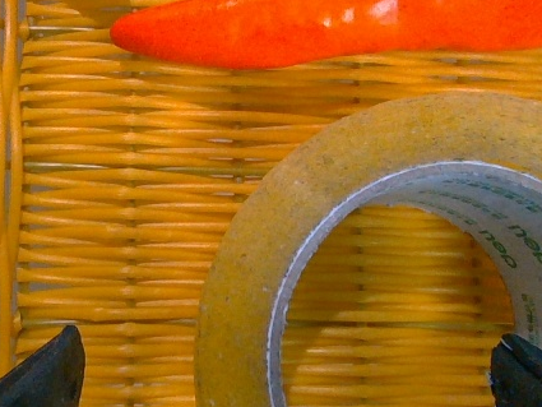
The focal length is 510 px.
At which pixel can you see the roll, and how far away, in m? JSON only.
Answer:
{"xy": [250, 311], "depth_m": 0.098}

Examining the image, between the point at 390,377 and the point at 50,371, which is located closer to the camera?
the point at 50,371

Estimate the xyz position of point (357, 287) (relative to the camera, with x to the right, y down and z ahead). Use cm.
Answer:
(2.5, 2.5, 14.9)

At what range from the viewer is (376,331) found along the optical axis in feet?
0.481

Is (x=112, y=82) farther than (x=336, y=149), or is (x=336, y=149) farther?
(x=112, y=82)

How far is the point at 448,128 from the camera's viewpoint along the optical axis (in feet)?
0.352

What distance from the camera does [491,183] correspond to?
0.111 metres

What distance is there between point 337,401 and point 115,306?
69mm

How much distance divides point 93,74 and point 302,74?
63 millimetres

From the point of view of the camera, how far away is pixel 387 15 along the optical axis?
137 millimetres

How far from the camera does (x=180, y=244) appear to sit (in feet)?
0.483

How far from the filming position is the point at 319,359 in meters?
0.144

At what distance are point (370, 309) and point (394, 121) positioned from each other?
0.063 metres

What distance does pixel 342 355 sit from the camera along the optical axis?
0.144 meters

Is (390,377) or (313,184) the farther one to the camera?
(390,377)

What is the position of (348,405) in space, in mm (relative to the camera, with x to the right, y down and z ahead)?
(22, 57, 142)

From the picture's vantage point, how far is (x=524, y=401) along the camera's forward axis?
0.300 feet

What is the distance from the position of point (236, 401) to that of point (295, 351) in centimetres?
5.1
